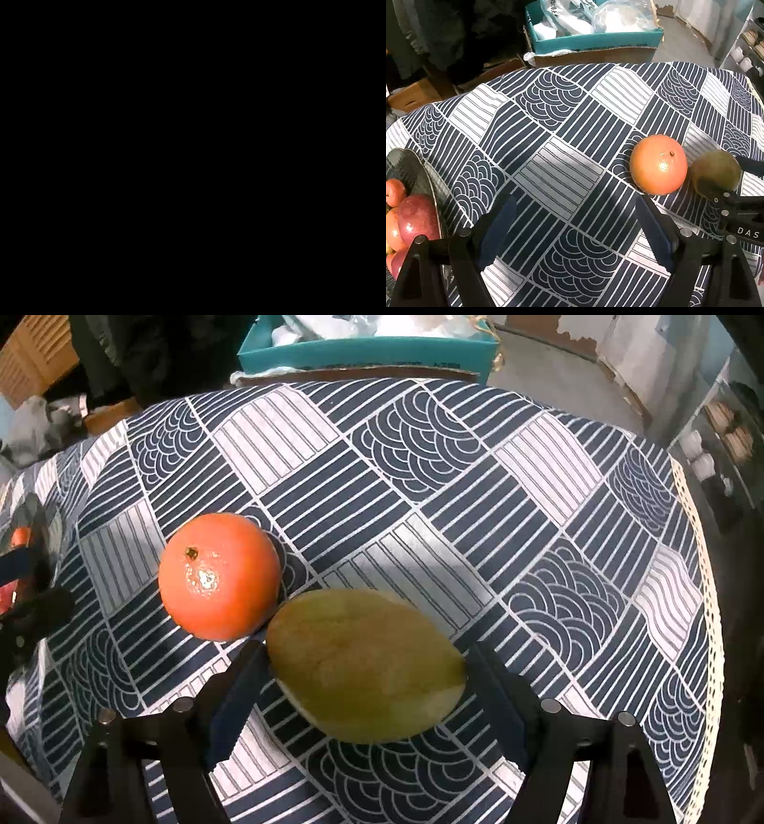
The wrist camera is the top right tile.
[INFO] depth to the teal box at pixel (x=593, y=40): 34.3 centimeters
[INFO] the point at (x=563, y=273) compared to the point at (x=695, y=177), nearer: the point at (x=563, y=273)
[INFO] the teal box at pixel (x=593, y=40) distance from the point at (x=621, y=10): 14.0 centimeters
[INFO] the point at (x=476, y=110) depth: 20.8 centimeters
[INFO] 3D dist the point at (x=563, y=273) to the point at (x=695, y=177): 18.1 centimeters
